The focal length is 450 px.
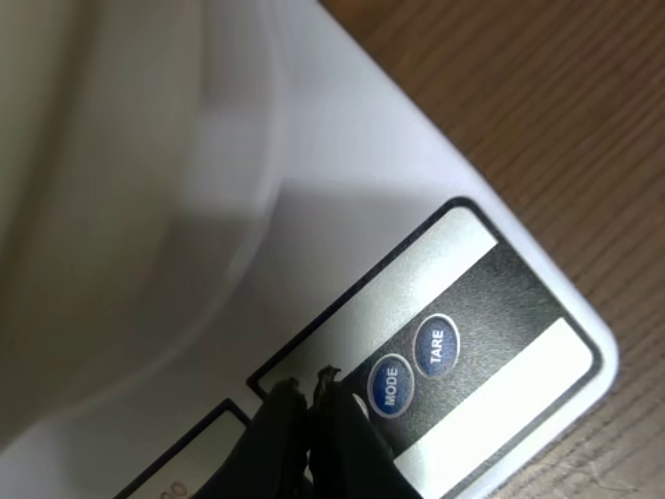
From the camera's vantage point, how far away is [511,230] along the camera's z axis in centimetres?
10.7

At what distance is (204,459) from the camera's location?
10.6 cm

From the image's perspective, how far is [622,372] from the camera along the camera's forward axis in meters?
0.125

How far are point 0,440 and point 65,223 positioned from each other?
0.177 ft

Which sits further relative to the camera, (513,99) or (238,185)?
(513,99)

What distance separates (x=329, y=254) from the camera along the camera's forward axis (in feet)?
0.347

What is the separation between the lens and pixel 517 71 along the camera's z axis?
0.128 metres

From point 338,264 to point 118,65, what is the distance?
0.226ft

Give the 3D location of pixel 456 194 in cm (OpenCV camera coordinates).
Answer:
(2.9, -1.3, 10.6)

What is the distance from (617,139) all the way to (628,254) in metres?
0.032

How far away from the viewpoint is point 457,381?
109 mm

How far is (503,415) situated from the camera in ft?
0.361

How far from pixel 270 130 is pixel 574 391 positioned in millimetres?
96

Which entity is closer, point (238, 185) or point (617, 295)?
point (238, 185)

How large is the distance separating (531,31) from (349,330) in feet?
0.322

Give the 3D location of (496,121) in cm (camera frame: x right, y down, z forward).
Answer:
(4.6, -3.6, 12.8)

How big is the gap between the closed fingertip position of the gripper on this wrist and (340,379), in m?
0.014

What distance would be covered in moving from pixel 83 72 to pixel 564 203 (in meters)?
0.129

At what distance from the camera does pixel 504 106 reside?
0.419 ft

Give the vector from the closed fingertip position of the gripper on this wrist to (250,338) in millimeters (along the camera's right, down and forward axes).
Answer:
(-14, -13, 11)

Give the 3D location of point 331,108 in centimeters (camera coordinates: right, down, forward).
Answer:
(0.0, -3.3, 10.6)

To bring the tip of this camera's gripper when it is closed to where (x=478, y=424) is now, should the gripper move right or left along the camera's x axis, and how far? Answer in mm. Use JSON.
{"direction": "right", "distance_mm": 40}

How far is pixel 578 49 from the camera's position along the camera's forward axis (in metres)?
0.128

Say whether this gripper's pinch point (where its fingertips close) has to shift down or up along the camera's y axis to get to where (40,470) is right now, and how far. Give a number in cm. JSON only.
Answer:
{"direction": "down", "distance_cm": 2.0}

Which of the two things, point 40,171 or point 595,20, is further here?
point 595,20
